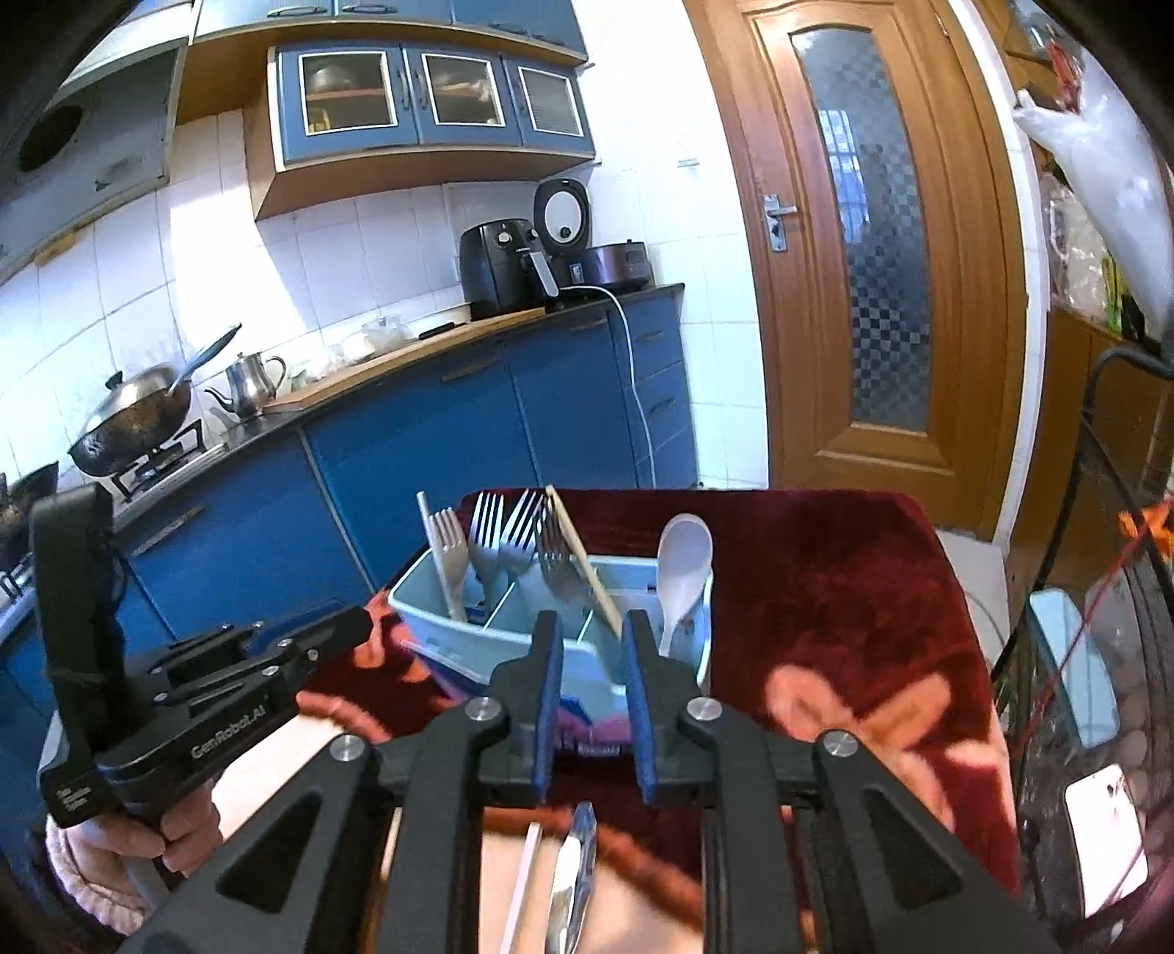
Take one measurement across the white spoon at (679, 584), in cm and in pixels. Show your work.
True size ≈ 2.5 cm
Opposite edges: (657, 584), (704, 586)
Size in the image = √((704 − 657)² + (586 − 584)²) = 47 px
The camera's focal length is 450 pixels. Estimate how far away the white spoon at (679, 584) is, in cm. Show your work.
Depth = focal length × true size ÷ size in the image = 450 × 2.5 ÷ 47 = 23.9 cm
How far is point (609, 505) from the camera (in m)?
0.537
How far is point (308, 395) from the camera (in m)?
0.619
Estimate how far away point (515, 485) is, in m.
1.017
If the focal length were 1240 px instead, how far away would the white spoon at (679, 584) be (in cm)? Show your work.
Depth = focal length × true size ÷ size in the image = 1240 × 2.5 ÷ 47 = 66.0 cm
